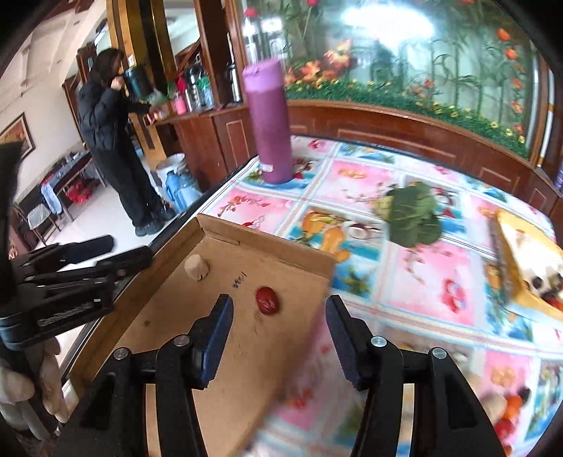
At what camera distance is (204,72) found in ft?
3.773

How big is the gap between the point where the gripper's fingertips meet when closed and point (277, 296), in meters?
0.085

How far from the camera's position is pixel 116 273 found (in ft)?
0.366

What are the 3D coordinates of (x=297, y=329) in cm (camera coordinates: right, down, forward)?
(1.9, 8.5, 19.9)

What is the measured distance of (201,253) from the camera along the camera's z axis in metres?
0.286

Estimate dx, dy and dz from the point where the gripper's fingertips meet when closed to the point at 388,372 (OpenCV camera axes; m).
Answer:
(0.035, 0.006, -0.074)

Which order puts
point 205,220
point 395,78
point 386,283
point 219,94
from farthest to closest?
point 219,94 → point 395,78 → point 205,220 → point 386,283

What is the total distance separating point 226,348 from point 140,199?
1616 millimetres

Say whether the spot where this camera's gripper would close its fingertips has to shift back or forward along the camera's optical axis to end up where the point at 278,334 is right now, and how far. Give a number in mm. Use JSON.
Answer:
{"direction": "forward", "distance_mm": 69}

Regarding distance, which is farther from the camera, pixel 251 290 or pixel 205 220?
pixel 205 220

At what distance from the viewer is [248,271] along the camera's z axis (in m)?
0.254

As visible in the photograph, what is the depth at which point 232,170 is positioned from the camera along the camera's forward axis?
4.778ft

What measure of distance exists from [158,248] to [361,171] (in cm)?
38.8

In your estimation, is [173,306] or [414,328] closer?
[414,328]

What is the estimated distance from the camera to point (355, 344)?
0.239 feet

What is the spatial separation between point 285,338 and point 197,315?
10.0cm

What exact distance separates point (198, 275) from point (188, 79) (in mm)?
1731

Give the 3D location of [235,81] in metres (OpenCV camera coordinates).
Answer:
(-0.284, -1.076, 1.126)

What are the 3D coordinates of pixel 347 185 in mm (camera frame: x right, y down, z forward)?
(123, -102, 360)

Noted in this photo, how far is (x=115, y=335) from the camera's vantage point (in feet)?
0.648

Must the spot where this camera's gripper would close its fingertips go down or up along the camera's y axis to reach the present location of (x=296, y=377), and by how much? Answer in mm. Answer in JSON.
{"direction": "down", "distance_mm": 87}

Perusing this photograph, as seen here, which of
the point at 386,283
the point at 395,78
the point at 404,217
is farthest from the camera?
the point at 395,78

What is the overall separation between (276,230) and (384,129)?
38.84 inches

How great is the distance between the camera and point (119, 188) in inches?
47.49

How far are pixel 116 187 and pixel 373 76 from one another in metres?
1.761

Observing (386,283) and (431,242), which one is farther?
(431,242)

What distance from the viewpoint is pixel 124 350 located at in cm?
6.1
